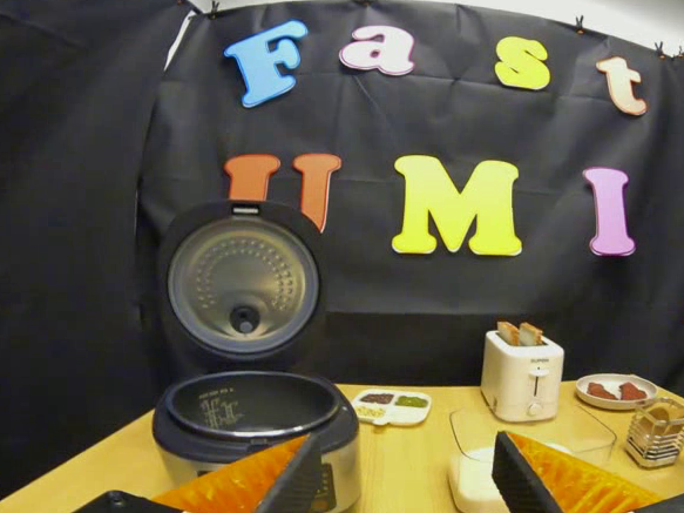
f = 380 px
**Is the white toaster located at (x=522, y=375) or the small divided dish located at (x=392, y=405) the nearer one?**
The white toaster.

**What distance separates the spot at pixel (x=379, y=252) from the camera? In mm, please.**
946mm.

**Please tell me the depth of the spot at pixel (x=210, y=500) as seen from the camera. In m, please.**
0.09m.

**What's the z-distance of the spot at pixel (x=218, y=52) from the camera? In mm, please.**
1040mm.

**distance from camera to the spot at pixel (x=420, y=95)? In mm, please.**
965mm.

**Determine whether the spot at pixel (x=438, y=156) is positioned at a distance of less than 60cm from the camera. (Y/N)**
N.

